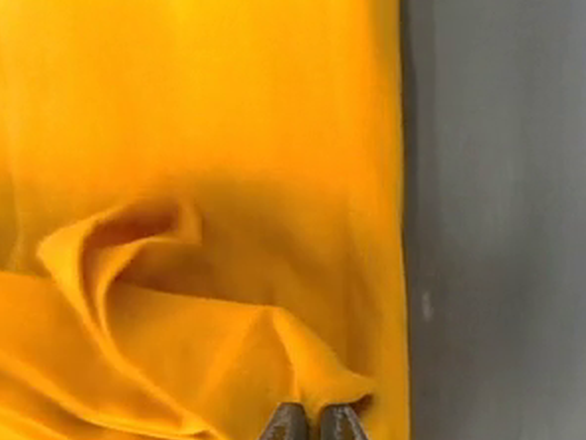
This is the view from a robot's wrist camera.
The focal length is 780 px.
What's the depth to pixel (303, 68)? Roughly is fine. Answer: 20 centimetres
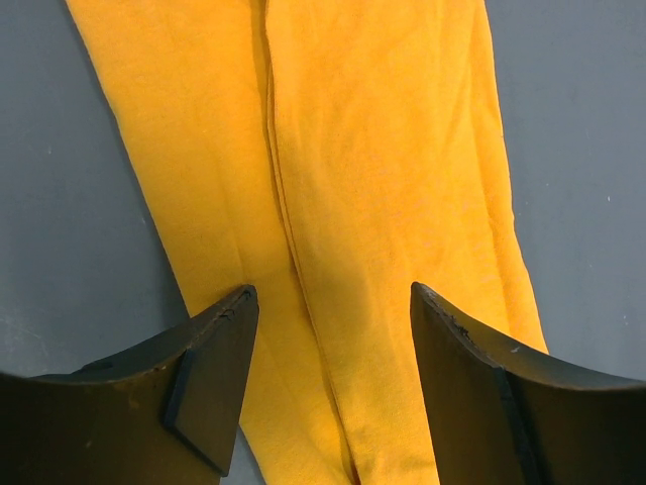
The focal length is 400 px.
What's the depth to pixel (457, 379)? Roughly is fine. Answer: 9 centimetres
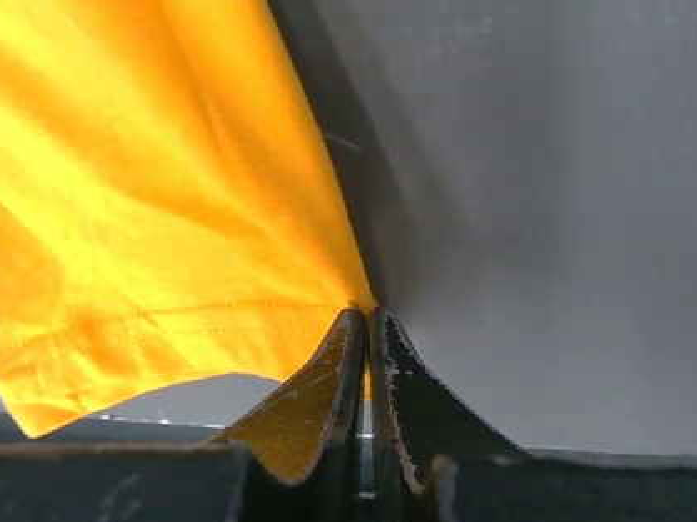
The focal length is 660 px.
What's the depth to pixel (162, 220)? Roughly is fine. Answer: 18 centimetres
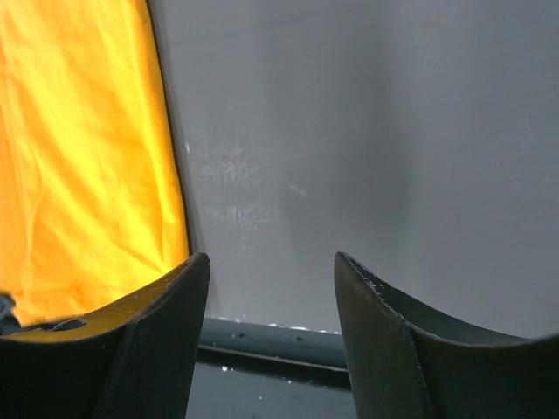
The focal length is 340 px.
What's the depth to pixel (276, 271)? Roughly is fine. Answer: 22 centimetres
